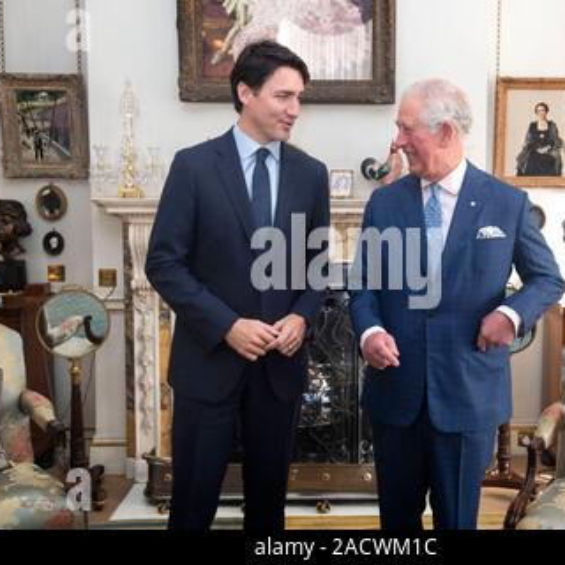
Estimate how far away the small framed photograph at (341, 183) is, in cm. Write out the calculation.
Opposite edges: (341, 169), (341, 197)
Real size ≈ 11.7 cm
Apparent size = 197 - 169 = 28 px
Focal length ≈ 770 px
Depth = focal length · real size / apparent size = 770 · 11.7 / 28 = 321.8 cm
